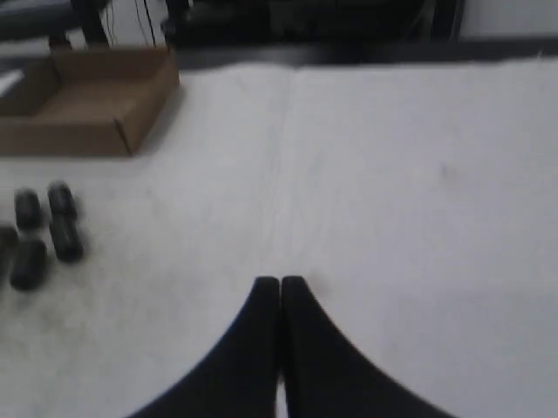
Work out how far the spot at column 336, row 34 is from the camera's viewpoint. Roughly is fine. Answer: About 223 cm
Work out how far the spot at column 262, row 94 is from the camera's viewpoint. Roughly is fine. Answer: About 48 cm
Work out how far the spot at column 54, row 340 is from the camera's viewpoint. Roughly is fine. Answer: About 27 cm
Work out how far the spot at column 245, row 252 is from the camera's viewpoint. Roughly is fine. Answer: About 31 cm
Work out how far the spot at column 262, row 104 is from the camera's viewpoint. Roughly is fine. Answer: About 46 cm
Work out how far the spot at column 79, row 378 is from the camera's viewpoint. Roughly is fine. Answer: About 25 cm
